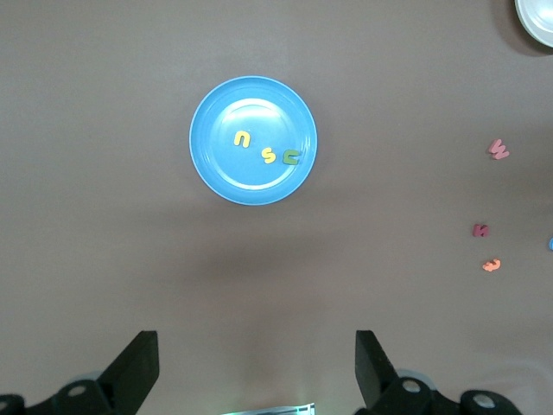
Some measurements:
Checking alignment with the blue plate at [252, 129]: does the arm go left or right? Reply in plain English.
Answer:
To line up with the blue plate at [252, 129], the gripper must shift left.
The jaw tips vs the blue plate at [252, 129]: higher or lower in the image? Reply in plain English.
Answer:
In the image, the jaw tips appear lower than the blue plate at [252, 129].
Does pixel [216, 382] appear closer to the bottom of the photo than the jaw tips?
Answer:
Yes.
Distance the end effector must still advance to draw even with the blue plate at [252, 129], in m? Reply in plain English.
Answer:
The along-axis distance from the fingertips to the blue plate at [252, 129] works out to 0.385 metres.
